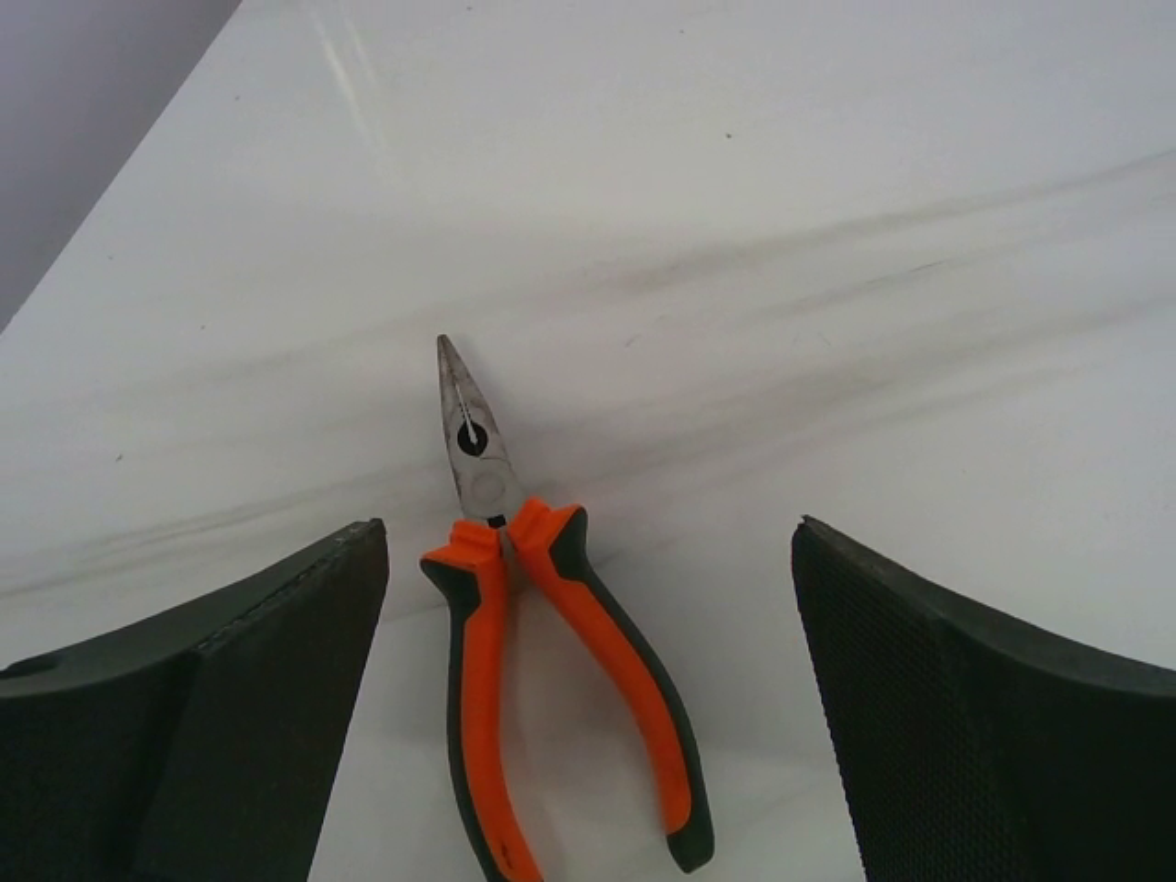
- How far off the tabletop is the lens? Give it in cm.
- 20.4 cm
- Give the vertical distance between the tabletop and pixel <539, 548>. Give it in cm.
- 2.6 cm
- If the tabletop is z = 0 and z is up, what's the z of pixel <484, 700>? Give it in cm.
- 2.2 cm
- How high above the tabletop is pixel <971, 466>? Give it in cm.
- 0.0 cm
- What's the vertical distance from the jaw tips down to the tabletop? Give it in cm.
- 6.4 cm
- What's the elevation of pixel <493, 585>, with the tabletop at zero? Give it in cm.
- 2.2 cm
